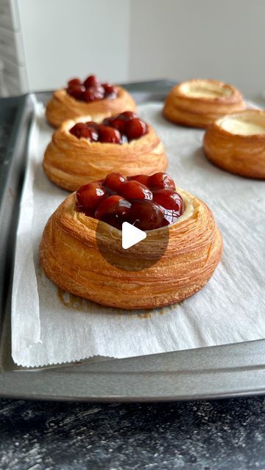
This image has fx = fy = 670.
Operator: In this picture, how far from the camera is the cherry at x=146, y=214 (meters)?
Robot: 0.380 m.
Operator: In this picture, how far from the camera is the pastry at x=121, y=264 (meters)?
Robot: 0.388 m.
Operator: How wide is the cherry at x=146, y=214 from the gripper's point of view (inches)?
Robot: 0.8 in.
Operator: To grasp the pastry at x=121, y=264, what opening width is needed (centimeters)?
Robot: 10.5 cm.
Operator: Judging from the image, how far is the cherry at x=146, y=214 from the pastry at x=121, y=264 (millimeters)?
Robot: 33 mm.
